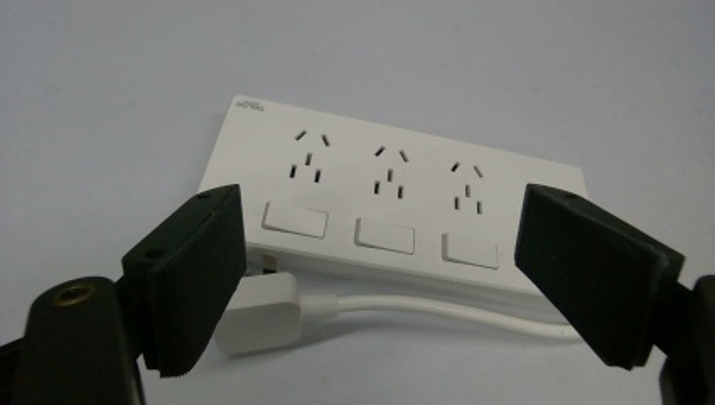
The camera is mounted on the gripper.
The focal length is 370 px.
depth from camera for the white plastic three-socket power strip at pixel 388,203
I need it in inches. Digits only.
7.4
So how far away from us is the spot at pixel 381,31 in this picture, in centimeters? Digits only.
28.7
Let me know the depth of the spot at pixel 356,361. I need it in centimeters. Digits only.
17.4
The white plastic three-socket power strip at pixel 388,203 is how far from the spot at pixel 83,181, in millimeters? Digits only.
160
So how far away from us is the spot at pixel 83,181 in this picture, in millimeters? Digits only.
190
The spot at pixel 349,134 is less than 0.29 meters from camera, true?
yes
